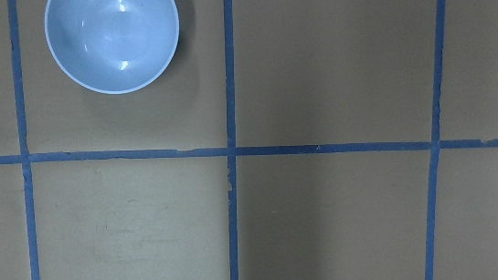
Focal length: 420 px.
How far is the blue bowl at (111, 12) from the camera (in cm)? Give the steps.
Real span ≈ 13.4 cm
Opposite edges: (45, 24), (178, 24)
Apparent span = 178 - 45 = 133 px
Depth = focal length × real span / apparent span = 420 × 13.4 / 133 = 42.3 cm
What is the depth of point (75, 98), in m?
0.489
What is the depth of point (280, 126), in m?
0.497
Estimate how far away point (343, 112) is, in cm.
49.6
